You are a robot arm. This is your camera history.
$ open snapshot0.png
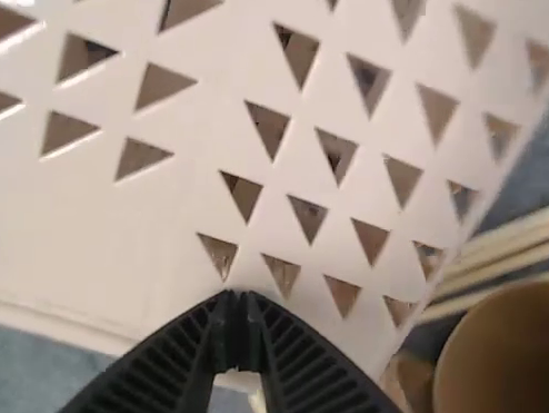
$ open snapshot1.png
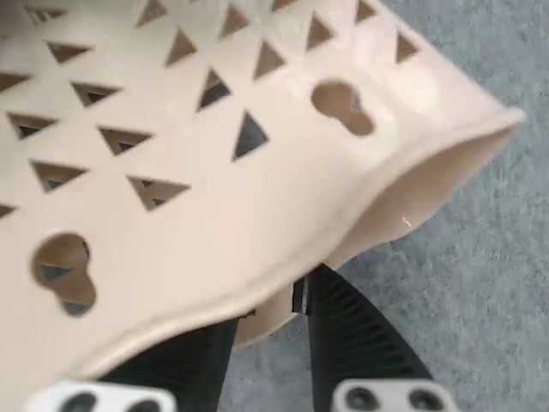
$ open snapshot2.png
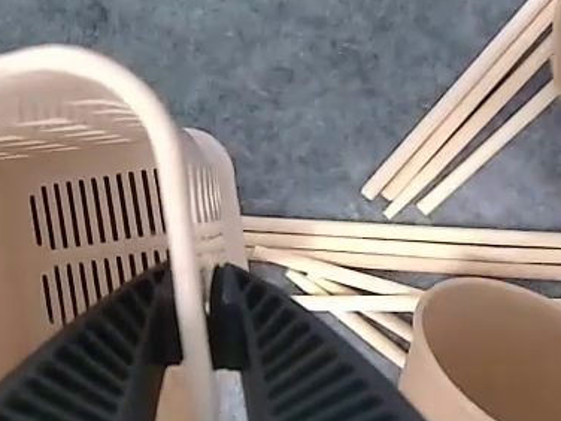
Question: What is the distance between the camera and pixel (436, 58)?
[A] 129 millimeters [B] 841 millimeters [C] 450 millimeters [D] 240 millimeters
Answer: D

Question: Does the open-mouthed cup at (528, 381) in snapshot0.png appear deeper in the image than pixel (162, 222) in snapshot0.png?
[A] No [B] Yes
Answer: B

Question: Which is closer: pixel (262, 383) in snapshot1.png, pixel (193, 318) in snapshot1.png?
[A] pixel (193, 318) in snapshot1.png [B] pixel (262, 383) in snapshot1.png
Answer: A

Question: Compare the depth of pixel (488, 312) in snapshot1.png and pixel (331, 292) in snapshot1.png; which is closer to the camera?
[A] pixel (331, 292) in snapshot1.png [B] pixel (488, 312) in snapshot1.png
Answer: A

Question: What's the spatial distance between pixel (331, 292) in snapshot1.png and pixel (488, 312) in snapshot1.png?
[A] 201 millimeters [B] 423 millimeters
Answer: A

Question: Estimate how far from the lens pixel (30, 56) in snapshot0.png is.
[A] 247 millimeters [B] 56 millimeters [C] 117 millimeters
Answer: C

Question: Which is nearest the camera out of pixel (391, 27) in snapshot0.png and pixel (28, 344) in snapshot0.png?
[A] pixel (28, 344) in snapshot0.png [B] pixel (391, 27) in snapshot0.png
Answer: B

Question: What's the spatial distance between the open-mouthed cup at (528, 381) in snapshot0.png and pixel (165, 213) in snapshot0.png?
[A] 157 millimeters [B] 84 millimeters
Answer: A

